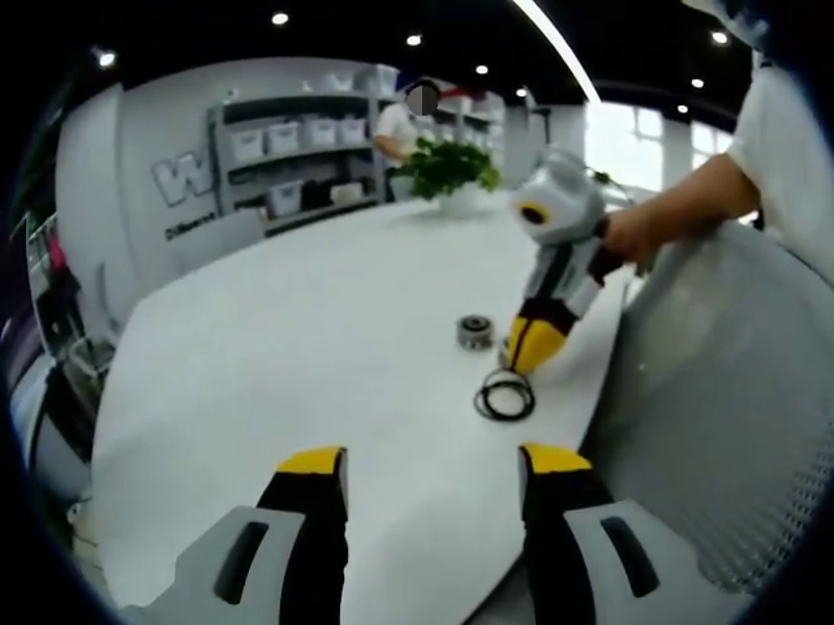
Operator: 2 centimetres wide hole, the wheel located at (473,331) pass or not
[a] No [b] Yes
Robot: [a] No
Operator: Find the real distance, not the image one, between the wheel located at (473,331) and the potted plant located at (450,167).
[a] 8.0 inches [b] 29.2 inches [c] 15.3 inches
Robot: [b] 29.2 inches
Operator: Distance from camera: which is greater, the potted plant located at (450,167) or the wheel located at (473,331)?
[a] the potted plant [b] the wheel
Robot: [a] the potted plant
